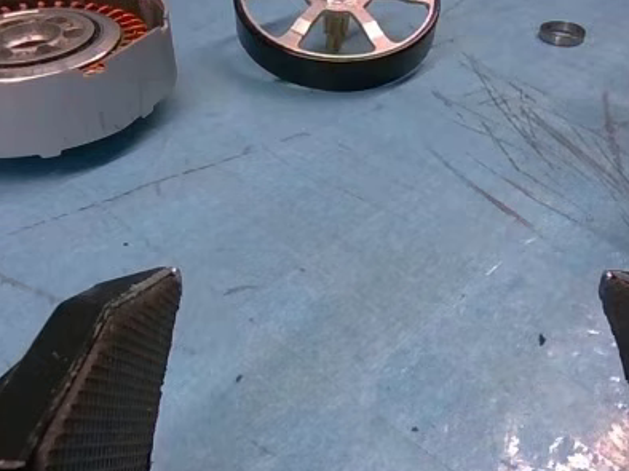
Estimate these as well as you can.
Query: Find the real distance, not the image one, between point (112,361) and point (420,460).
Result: Measured point to point, point (112,361) and point (420,460) are 8.4 centimeters apart.
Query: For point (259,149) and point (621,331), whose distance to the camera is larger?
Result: From the camera's viewpoint, the farther of point (259,149) and point (621,331) is point (259,149).
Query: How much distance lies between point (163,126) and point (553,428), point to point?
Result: The vector from point (163,126) to point (553,428) has a length of 17.4 centimeters.
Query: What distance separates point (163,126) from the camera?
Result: Point (163,126) appears at a camera distance of 24.3 centimeters.
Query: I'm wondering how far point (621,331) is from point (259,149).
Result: distance from point (259,149) to point (621,331) is roughly 16.0 centimeters
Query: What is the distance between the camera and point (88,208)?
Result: From where the picture was taken, point (88,208) is about 20.4 centimeters away.
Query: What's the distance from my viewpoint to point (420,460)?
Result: In this image, the depth of point (420,460) is roughly 13.7 centimeters.
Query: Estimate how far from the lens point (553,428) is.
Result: By my estimate, point (553,428) is 14.4 centimeters from the camera.
